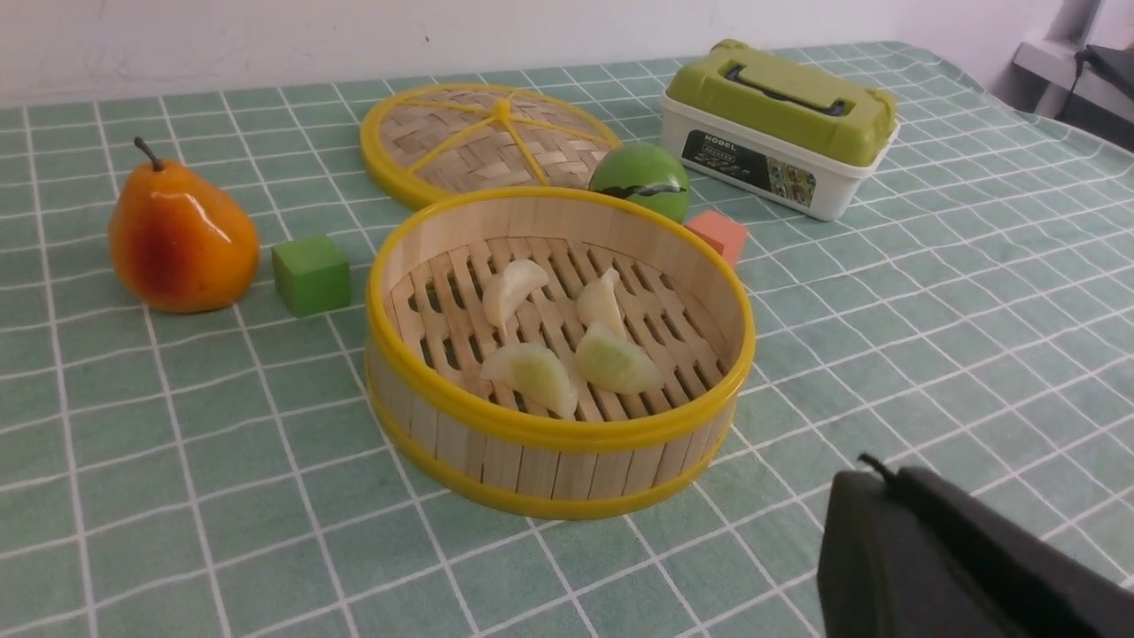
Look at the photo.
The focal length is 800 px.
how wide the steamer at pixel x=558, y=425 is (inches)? 8.2 inches.
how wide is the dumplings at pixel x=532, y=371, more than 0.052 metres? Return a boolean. False
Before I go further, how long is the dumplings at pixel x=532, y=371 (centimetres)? 5.1 centimetres.
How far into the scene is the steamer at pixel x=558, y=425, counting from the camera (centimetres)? 37.5 centimetres.
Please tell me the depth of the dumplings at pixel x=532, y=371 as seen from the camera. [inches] 16.8 inches.
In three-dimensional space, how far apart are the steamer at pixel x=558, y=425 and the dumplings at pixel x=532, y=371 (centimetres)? 5.9 centimetres.
